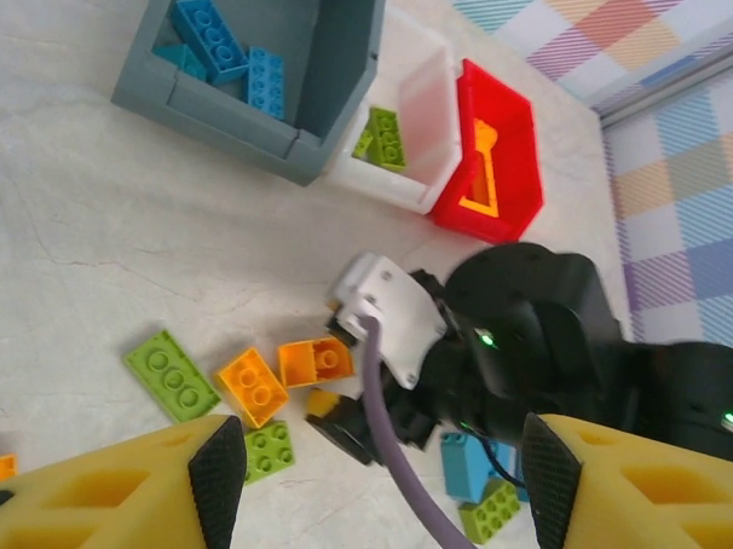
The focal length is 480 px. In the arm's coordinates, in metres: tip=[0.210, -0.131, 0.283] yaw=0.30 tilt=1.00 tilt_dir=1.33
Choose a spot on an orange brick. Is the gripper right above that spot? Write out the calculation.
Orange brick: pixel (248, 380)
Going straight down, the gripper lands at: (107, 437)
Gap right in the image ~ 0.081 m
Gap up in the image ~ 0.039 m
Image right, in the arm's axes = (cos(yaw), sin(yaw)) = (cos(0.30), sin(0.30)) = (0.955, 0.296)
Image up, in the arm's axes = (-sin(yaw), cos(yaw)) = (-0.296, 0.955)
Move = gap right * image right + gap up * image up = 0.081 * (0.955, 0.296) + 0.039 * (-0.296, 0.955) = (0.066, 0.061) m
New position = tip + move = (0.210, -0.131) + (0.066, 0.061) = (0.276, -0.070) m
Length of the move = sqrt(0.066**2 + 0.061**2) = 0.090 m
Lined up (within 0.02 m)? 0.090 >= 0.02, so no
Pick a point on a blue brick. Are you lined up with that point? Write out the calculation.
Blue brick: pixel (197, 19)
Going straight down, the gripper lands at: (107, 437)
Gap right in the image ~ 0.005 m
Gap up in the image ~ 0.311 m
Image right, in the arm's axes = (cos(yaw), sin(yaw)) = (cos(0.30), sin(0.30)) = (0.955, 0.296)
Image up, in the arm's axes = (-sin(yaw), cos(yaw)) = (-0.296, 0.955)
Move = gap right * image right + gap up * image up = 0.005 * (0.955, 0.296) + 0.311 * (-0.296, 0.955) = (-0.087, 0.298) m
New position = tip + move = (0.210, -0.131) + (-0.087, 0.298) = (0.123, 0.167) m
Length of the move = sqrt((-0.087)**2 + 0.298**2) = 0.310 m
Lined up (within 0.02 m)? 0.310 >= 0.02, so no
